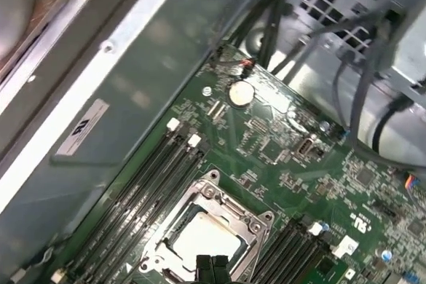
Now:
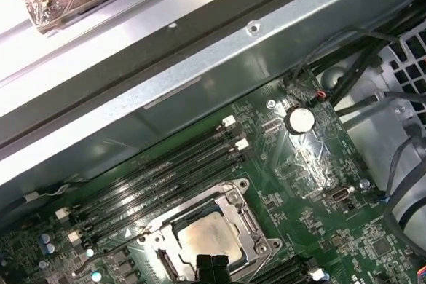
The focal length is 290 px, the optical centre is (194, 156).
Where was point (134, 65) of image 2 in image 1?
[13, 131]
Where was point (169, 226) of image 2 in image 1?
[162, 244]
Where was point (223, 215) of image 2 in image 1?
[208, 212]
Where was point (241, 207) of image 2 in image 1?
[220, 197]
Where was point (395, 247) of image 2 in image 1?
[377, 171]
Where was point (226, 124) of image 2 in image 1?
[172, 128]
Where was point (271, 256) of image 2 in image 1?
[268, 230]
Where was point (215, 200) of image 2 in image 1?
[194, 202]
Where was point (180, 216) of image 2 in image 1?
[169, 230]
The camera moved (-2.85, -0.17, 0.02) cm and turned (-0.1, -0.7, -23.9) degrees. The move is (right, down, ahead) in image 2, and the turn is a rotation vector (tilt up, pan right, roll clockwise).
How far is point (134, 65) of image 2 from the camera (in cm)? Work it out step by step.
Match in image 1: (13, 131)
Lens distortion: small
Without the rotation = (13, 131) rotated by (0.1, 0.7, 23.9) degrees = (43, 61)
Disparity in x = 43 - 134 = -91 px
Pixels from centre = 43 - 194 = -151 px
Depth = (focal length * move right - pixels from centre * move ahead) / disparity = (290 * (-2.85) - (-151) * 0.02) / (-91) = (-826.5 - (-3.02)) / (-91) = -823.48 / (-91) = 9.0 cm
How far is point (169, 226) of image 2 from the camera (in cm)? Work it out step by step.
Match in image 1: (162, 244)
Lens distortion: small
Without the rotation = (162, 244) rotated by (0.1, 0.7, 23.9) degrees = (133, 224)
Disparity in x = 133 - 169 = -36 px
Pixels from centre = 133 - 194 = -61 px
Depth = (focal length * move right - pixels from centre * move ahead) / disparity = (290 * (-2.85) - (-61) * 0.02) / (-36) = (-826.5 - (-1.22)) / (-36) = -825.28 / (-36) = 22.9 cm
